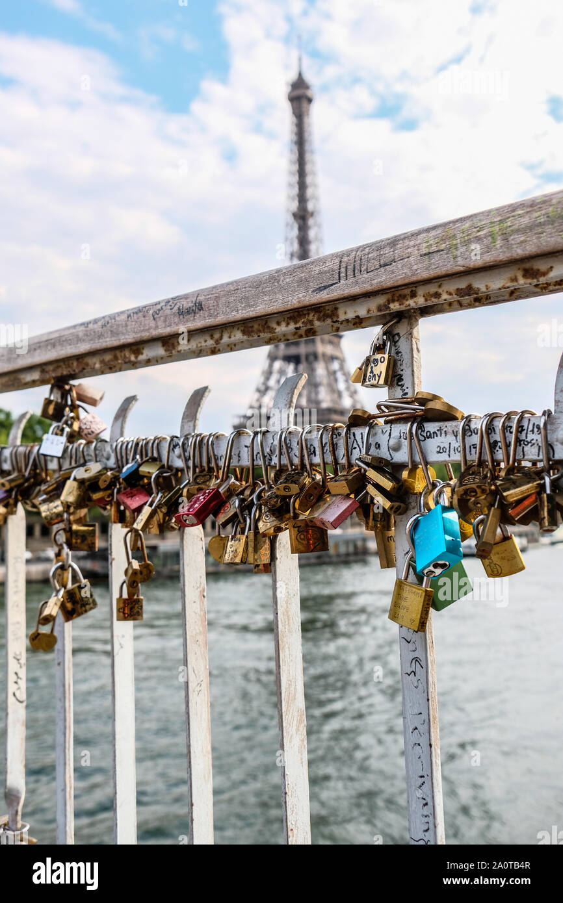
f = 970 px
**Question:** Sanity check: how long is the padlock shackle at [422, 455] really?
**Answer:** 55mm.

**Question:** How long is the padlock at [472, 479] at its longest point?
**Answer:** 78mm.

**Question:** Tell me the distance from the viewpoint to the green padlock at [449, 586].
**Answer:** 763mm.

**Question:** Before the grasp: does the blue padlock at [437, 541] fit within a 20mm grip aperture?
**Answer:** No.

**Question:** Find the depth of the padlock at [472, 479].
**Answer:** 740mm.

